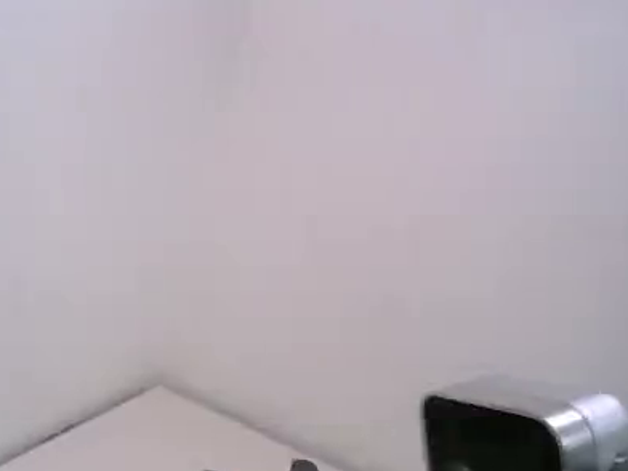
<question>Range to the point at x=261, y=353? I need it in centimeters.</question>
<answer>96.6 centimeters</answer>
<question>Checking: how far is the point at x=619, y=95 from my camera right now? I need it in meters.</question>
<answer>0.800 meters</answer>
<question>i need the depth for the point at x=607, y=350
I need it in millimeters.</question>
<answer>820 millimeters</answer>
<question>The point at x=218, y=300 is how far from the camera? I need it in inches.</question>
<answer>38.6 inches</answer>
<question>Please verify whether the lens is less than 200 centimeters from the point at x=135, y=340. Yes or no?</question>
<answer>Yes</answer>
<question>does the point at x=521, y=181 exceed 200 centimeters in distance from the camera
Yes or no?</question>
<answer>No</answer>
